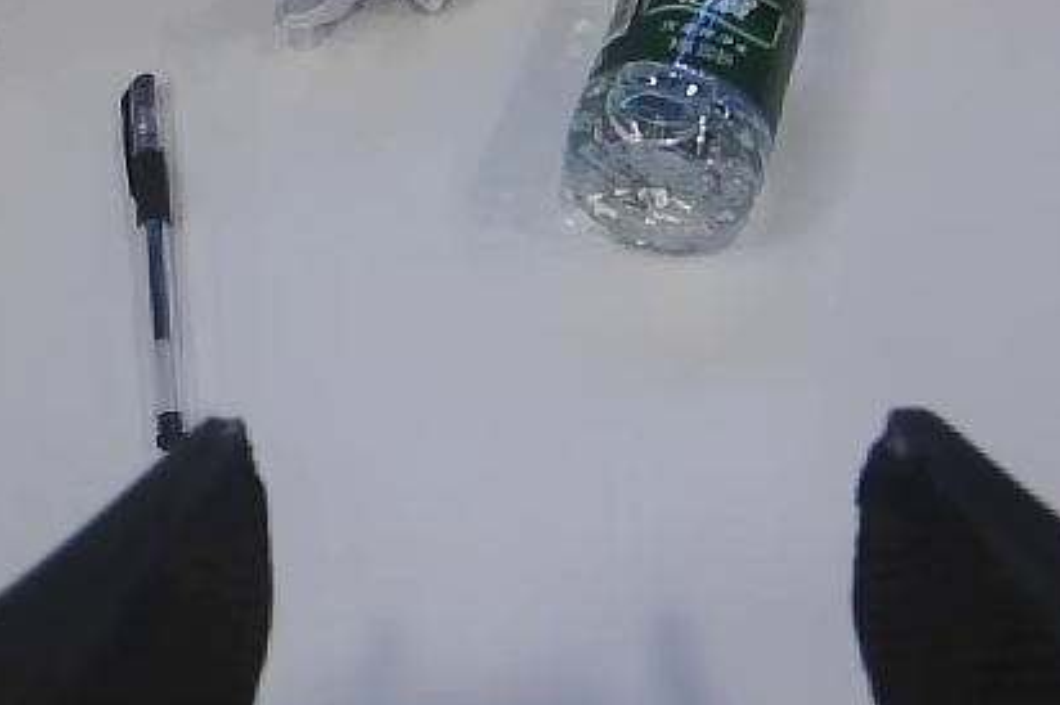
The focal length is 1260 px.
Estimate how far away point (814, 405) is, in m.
0.358
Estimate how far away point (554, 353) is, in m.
0.379
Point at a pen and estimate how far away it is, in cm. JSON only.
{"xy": [140, 117], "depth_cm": 44.9}
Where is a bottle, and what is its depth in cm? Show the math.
Location: (672, 129)
Opposite edges: (615, 12), (792, 57)
Span in the image = sqrt((792 - 615)**2 + (57 - 12)**2) = 183 px
Real span ~ 5.6 cm
Distance = focal length * real span / span in the image = 1260 * 5.6 / 183 = 38.6 cm
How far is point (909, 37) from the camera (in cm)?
43.8
